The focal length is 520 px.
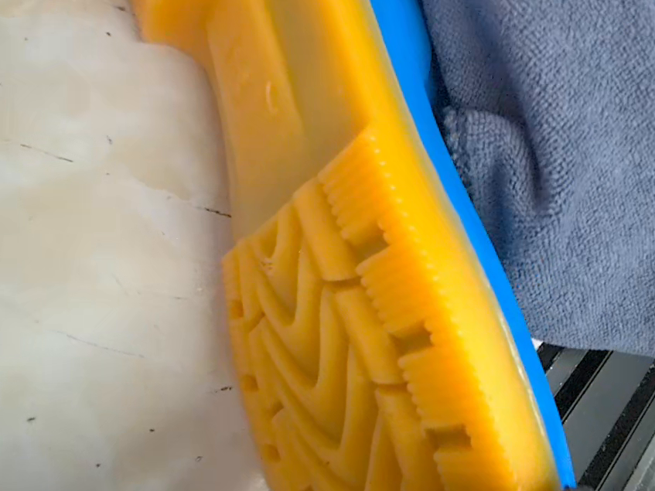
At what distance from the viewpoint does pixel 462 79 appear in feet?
0.425

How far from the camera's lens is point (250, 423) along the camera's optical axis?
150mm

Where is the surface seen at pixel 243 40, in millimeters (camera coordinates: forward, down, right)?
(117, -40, -15)

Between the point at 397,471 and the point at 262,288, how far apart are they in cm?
4.8

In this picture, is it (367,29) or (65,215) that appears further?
(65,215)

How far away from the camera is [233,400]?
154mm

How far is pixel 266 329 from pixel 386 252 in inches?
1.89

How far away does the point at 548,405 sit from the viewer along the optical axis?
0.090 meters

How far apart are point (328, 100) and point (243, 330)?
0.066m

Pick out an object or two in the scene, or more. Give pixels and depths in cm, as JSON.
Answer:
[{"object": "orange sole", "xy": [323, 190], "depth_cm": 9.9}]

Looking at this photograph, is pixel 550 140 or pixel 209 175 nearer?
pixel 550 140

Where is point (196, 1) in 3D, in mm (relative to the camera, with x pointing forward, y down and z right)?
(136, -54, -28)

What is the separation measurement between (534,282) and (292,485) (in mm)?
76

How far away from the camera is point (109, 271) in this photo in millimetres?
152

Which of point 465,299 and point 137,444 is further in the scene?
point 137,444

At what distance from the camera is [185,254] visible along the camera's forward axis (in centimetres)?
15.6

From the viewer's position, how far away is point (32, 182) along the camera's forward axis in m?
0.150

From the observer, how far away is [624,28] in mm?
116
